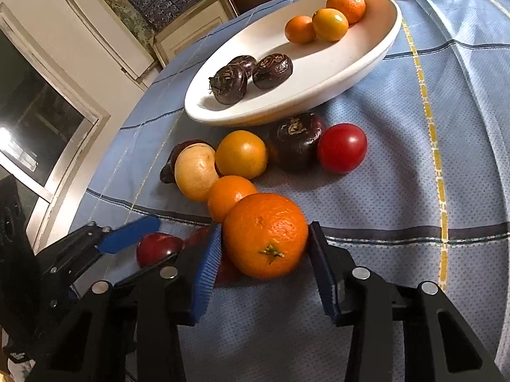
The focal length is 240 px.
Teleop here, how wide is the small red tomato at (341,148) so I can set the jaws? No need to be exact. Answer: 0.03 m wide.
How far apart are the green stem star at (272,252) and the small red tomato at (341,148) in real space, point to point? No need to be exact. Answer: My estimate is 0.07 m.
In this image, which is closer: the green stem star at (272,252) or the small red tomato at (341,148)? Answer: The closer one is the green stem star.
